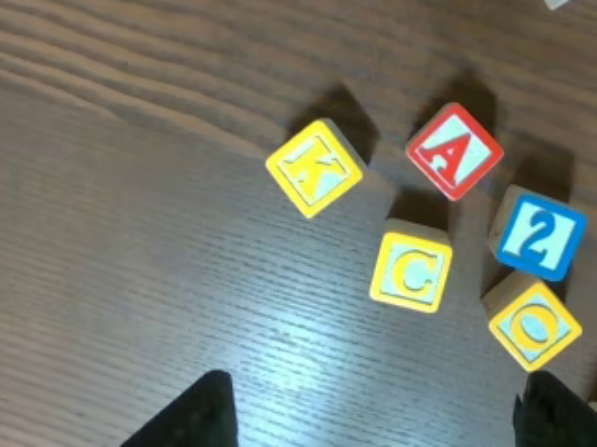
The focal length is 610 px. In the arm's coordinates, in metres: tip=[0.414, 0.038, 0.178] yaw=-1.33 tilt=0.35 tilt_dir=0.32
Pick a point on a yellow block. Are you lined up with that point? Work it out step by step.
Yellow block: pixel (534, 325)
Where the gripper would land: (379, 228)
Offset right in the image ≈ 0.065 m
Offset up in the image ≈ -0.038 m
Image right, in the arm's axes = (cos(yaw), sin(yaw)) = (cos(-1.33), sin(-1.33)) = (0.238, -0.971)
Image up, in the arm's axes = (-sin(yaw), cos(yaw)) = (0.971, 0.238)
Move = offset right × image right + offset up × image up = 0.065 × (0.238, -0.971) + (-0.038) × (0.971, 0.238) = (-0.021, -0.072) m
Goal = tip + move = (0.414, 0.038) + (-0.021, -0.072) = (0.393, -0.034) m
Distance to move = √((-0.021)² + (-0.072)²) = 0.075 m
Lined up (within 0.02 m)? 0.075 ≥ 0.02, so no
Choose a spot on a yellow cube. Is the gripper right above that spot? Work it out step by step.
Yellow cube: pixel (315, 166)
Where the gripper would land: (379, 228)
Offset right in the image ≈ -0.026 m
Offset up in the image ≈ 0.027 m
Image right, in the arm's axes = (cos(yaw), sin(yaw)) = (cos(-1.33), sin(-1.33)) = (0.238, -0.971)
Image up, in the arm's axes = (-sin(yaw), cos(yaw)) = (0.971, 0.238)
Move = offset right × image right + offset up × image up = -0.026 × (0.238, -0.971) + 0.027 × (0.971, 0.238) = (0.020, 0.032) m
Goal = tip + move = (0.414, 0.038) + (0.020, 0.032) = (0.434, 0.070) m
Distance to move = √(0.020² + 0.032²) = 0.038 m
Lined up (within 0.02 m)? 0.038 ≥ 0.02, so no
